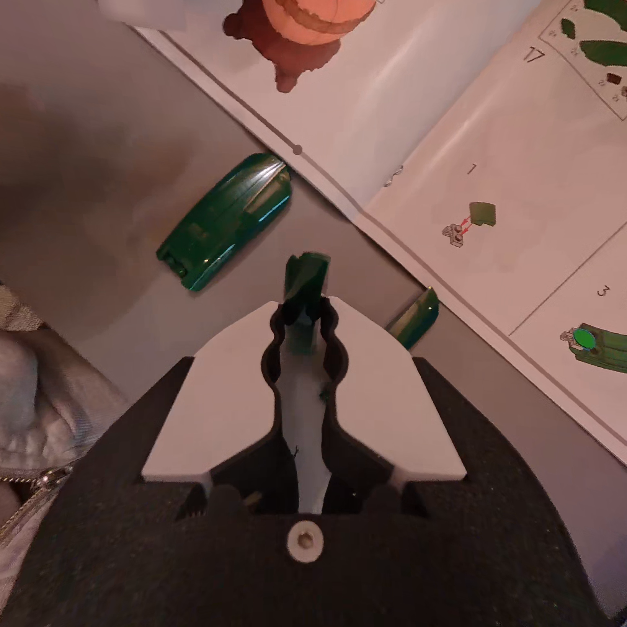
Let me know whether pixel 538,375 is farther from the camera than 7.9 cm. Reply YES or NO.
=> YES.
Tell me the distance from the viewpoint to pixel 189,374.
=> 8.6 cm.
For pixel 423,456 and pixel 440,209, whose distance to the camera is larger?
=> Pixel 440,209.
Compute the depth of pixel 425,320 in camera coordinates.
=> 15.4 cm.
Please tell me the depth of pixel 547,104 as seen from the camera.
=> 15.1 cm.
